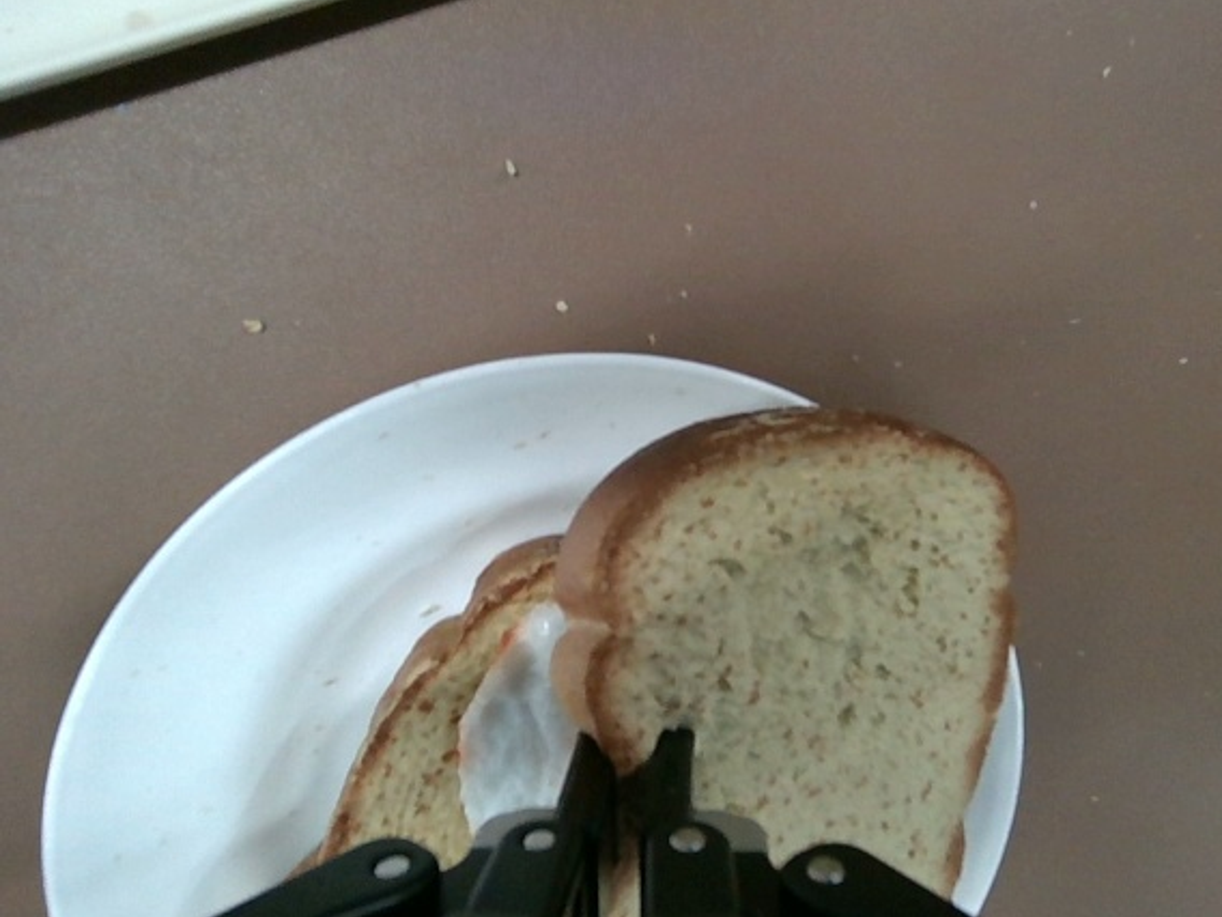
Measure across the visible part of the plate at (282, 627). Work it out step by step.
Physical size ≈ 15.0 cm
Opposite edges: (44, 873), (609, 356)
Size in pixels = √((609 − 44)² + (873 − 356)²) = 766 px
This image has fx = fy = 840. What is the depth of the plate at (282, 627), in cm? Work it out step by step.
Distance from the camera = focal length × physical size / size in pixels = 840 × 15.0 / 766 = 16.4 cm
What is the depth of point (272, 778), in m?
0.192
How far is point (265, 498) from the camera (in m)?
0.162
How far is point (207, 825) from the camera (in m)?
0.183
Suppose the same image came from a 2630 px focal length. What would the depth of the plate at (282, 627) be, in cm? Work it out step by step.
Distance from the camera = focal length × physical size / size in pixels = 2630 × 15.0 / 766 = 51.5 cm
